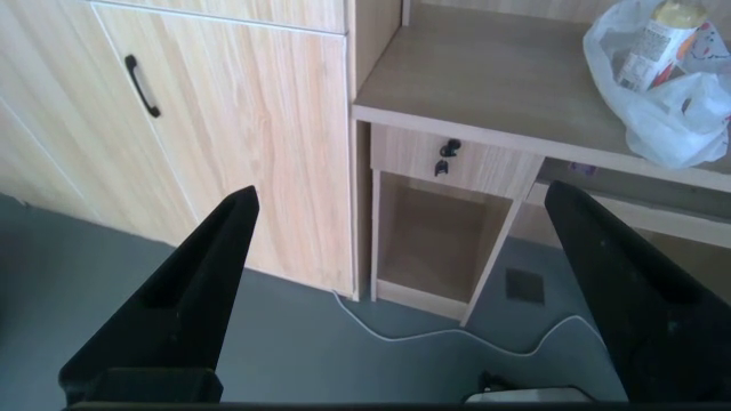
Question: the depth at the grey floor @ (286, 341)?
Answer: 92.2 cm.

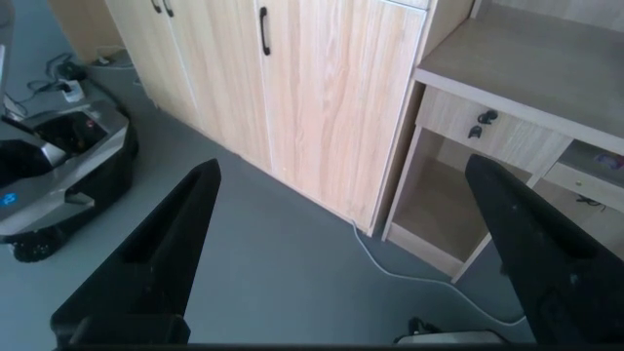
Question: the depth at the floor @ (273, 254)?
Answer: 99.5 cm.

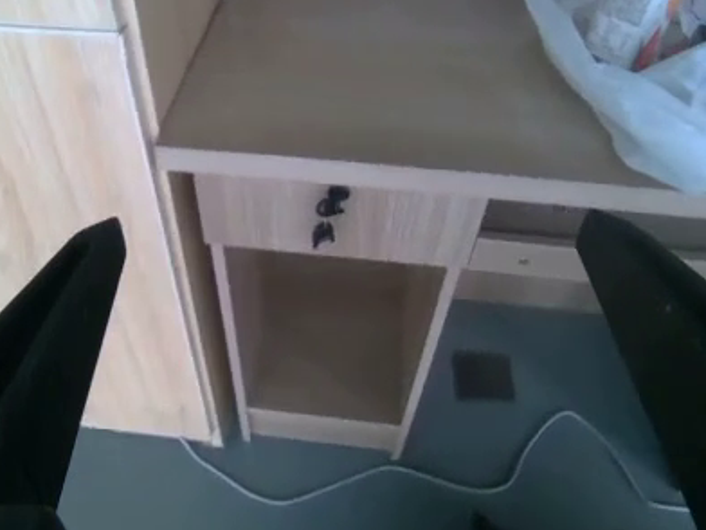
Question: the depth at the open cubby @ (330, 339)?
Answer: 94.9 cm.

